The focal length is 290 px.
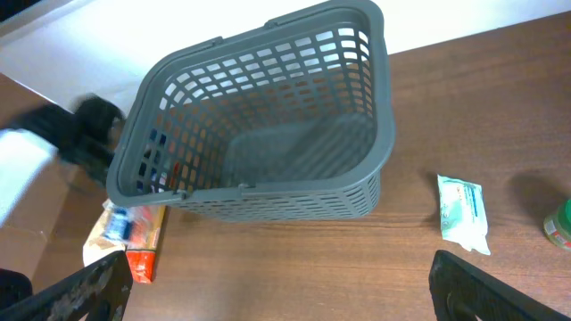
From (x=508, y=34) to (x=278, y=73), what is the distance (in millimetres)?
491

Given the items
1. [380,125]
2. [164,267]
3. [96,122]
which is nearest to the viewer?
[380,125]

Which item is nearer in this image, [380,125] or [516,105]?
[380,125]

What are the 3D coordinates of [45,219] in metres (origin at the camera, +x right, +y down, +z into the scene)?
(-0.762, 0.193, 0.921)

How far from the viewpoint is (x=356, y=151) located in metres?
0.590

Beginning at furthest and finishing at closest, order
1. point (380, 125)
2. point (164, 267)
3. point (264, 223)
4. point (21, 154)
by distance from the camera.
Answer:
point (164, 267)
point (264, 223)
point (21, 154)
point (380, 125)

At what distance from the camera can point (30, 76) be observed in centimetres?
87.3

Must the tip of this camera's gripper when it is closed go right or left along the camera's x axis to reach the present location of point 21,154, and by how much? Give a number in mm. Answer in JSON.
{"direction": "left", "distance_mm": 366}

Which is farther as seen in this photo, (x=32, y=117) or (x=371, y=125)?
(x=371, y=125)

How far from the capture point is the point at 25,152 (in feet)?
1.328

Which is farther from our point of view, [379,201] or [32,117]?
[379,201]

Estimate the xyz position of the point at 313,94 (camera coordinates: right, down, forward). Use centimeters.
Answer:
(6.3, -13.2, 59.1)

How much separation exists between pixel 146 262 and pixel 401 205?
586 millimetres

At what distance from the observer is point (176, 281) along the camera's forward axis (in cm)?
65.5

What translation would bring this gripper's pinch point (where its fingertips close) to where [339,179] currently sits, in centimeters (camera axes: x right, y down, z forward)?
(5.9, -1.4, 20.7)

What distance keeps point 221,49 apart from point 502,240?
1.838 ft

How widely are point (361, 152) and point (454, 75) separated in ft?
0.861

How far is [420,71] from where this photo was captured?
64.2 cm

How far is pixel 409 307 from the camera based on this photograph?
1.514 feet

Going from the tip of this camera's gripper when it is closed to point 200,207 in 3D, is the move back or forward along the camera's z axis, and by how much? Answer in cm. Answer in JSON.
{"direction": "forward", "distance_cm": 34.9}

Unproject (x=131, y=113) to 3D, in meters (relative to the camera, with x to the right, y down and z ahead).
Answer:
(-0.270, -0.083, 0.514)

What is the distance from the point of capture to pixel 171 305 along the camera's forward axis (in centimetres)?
63.4

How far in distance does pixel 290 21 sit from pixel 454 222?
1.338 feet

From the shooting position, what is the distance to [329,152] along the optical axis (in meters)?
0.613

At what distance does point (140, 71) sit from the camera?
0.818 m

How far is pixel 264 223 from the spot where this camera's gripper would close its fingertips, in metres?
0.547

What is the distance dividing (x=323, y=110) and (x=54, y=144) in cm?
48.4
